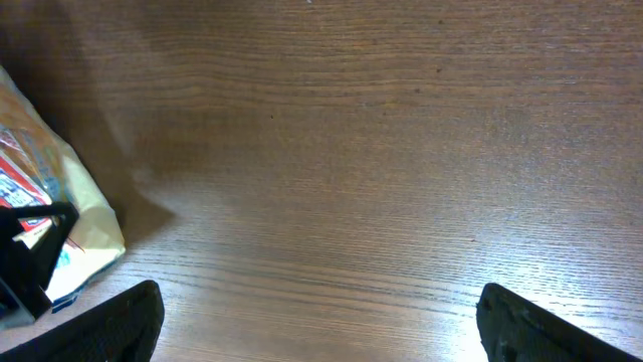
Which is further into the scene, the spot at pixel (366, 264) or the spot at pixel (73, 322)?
The spot at pixel (366, 264).
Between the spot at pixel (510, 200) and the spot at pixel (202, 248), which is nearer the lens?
The spot at pixel (510, 200).
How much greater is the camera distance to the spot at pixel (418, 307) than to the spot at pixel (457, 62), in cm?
4.4 centimeters.
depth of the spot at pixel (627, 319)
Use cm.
24.5 centimeters.
